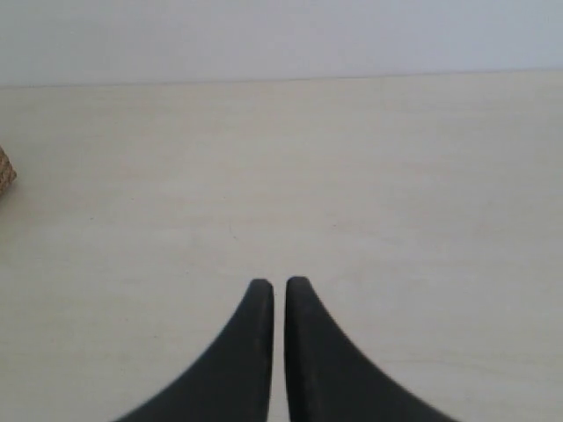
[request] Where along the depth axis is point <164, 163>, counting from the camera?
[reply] 20.0 inches
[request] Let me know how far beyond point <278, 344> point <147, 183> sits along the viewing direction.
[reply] 14.5 inches
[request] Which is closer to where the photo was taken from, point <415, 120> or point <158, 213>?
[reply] point <158, 213>
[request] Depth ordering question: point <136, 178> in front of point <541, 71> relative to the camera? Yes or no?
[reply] yes
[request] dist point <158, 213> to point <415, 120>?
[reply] 12.8 inches
